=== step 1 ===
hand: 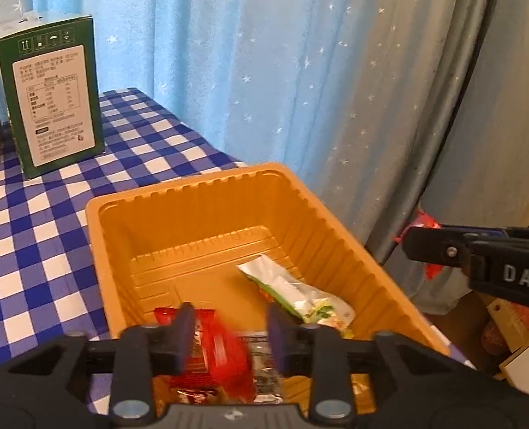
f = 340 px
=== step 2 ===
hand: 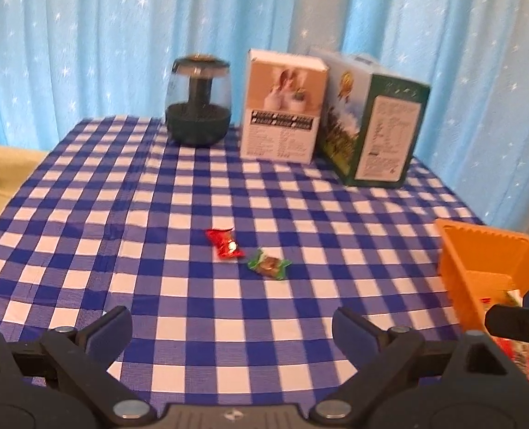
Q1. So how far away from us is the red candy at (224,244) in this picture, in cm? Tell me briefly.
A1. The depth of the red candy at (224,244) is 39.8 cm.

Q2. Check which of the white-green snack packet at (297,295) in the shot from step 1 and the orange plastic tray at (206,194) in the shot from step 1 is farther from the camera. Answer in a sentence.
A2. As for the white-green snack packet at (297,295) in the shot from step 1 and the orange plastic tray at (206,194) in the shot from step 1, the farther away is the orange plastic tray.

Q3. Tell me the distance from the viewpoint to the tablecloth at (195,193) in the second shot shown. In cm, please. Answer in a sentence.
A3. Relative to the camera, the tablecloth at (195,193) in the second shot shown sits at a depth of 49.9 cm.

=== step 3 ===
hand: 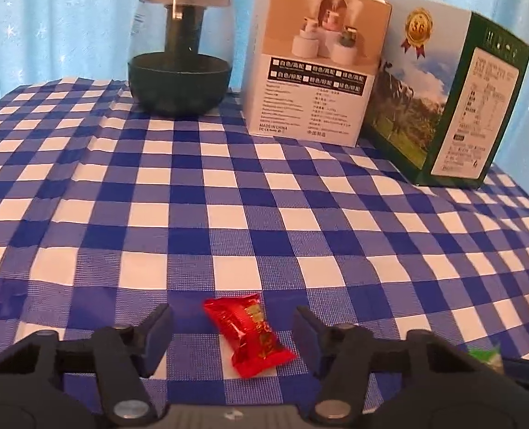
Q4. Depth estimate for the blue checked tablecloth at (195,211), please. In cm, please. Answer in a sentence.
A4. From the look of it, the blue checked tablecloth at (195,211) is 24.9 cm from the camera.

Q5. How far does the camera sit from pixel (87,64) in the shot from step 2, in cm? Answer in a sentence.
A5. Measured from the camera, pixel (87,64) in the shot from step 2 is 84.4 cm away.

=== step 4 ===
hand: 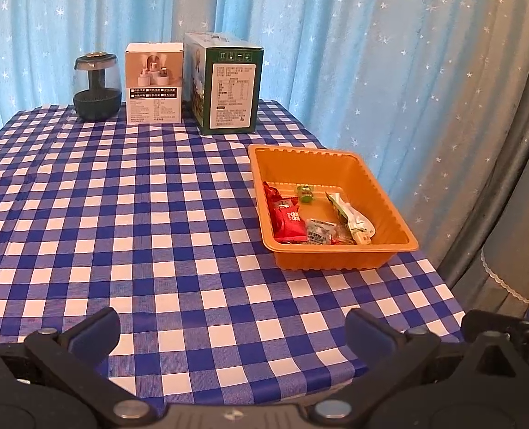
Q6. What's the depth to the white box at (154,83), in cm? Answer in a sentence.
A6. The distance from the camera to the white box at (154,83) is 72.4 cm.

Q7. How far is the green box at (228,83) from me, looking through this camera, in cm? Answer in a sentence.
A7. Looking through the camera, the green box at (228,83) is about 69.8 cm away.

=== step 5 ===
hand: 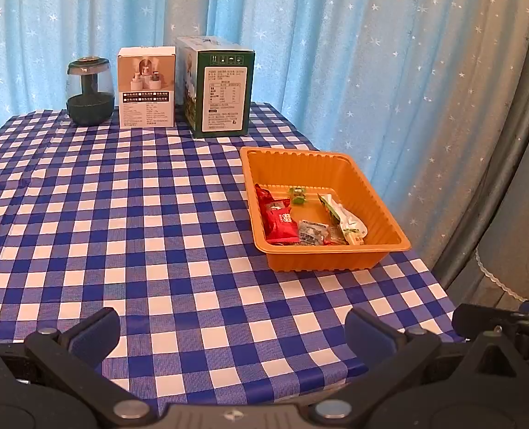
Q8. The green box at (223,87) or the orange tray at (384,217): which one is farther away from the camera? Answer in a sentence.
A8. Comparing the orange tray at (384,217) and the green box at (223,87), the more distant object is the green box.

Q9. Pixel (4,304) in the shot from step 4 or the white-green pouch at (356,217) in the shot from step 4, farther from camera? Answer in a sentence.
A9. Comparing pixel (4,304) in the shot from step 4 with the white-green pouch at (356,217) in the shot from step 4, the object at greater depth is the white-green pouch at (356,217) in the shot from step 4.

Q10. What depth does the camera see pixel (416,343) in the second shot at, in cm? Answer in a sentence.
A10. The image puts pixel (416,343) in the second shot at a depth of 8.4 cm.

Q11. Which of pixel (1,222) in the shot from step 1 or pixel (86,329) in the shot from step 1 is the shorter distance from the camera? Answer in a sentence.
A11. Looking at pixel (1,222) in the shot from step 1 and pixel (86,329) in the shot from step 1, the camera sits closer to pixel (86,329) in the shot from step 1.

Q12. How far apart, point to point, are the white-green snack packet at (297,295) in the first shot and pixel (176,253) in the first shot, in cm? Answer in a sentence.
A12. The estimated distance from pixel (176,253) in the first shot to the white-green snack packet at (297,295) in the first shot is 13.1 cm.

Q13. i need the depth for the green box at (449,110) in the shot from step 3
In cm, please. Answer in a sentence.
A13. The distance from the camera to the green box at (449,110) in the shot from step 3 is 30.6 cm.

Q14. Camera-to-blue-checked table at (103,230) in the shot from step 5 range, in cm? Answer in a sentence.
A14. Along the camera's viewing axis, the blue-checked table at (103,230) in the shot from step 5 is 47.4 cm out.

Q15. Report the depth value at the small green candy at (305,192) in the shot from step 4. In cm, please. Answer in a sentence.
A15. Looking through the camera, the small green candy at (305,192) in the shot from step 4 is about 59.9 cm away.

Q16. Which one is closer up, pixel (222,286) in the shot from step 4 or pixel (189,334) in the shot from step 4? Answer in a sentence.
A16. Comparing how far pixel (222,286) in the shot from step 4 and pixel (189,334) in the shot from step 4 are from the camera, the nearer is pixel (189,334) in the shot from step 4.

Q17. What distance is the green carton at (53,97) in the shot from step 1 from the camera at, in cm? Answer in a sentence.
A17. In camera coordinates, the green carton at (53,97) in the shot from step 1 has a depth of 35.8 cm.

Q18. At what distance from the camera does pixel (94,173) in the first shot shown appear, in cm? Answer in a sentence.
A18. Pixel (94,173) in the first shot shown appears at a camera distance of 42.0 cm.

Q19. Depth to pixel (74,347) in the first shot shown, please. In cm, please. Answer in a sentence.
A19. The image puts pixel (74,347) in the first shot shown at a depth of 7.7 cm.

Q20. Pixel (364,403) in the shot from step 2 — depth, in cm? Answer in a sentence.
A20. Measured from the camera, pixel (364,403) in the shot from step 2 is 6.1 cm away.

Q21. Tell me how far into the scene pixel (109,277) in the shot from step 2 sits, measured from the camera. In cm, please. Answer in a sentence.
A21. Relative to the camera, pixel (109,277) in the shot from step 2 sits at a depth of 34.0 cm.

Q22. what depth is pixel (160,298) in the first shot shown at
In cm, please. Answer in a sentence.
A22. The image puts pixel (160,298) in the first shot shown at a depth of 29.8 cm.

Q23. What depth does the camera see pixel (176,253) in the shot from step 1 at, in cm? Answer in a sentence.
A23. The depth at pixel (176,253) in the shot from step 1 is 34.1 cm.

